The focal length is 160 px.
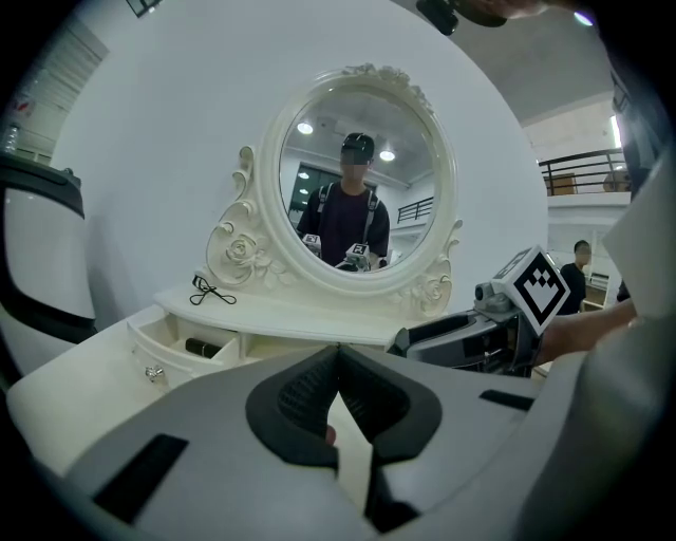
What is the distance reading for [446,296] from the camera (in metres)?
0.43

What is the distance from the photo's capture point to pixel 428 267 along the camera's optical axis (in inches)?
16.05

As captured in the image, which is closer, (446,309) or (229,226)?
(229,226)

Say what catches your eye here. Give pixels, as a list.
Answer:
- mirror (360,159)
- drawer (157,339)

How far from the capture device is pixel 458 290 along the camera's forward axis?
46.3cm

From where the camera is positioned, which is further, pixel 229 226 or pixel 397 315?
pixel 397 315

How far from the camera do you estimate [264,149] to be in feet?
0.94

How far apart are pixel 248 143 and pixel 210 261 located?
0.28m

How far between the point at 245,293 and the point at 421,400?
372mm

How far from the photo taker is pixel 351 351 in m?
0.10

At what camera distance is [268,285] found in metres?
0.34

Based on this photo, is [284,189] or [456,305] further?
[456,305]

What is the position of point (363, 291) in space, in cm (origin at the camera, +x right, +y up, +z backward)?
(6.5, -5.4, -37.4)

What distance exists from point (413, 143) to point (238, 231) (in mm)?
554

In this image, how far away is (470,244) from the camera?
444 mm

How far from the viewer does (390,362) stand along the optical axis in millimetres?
75

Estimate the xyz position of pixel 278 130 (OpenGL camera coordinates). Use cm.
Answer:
(-13.3, 31.6, -28.6)

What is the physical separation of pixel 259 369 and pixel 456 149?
27.09 inches
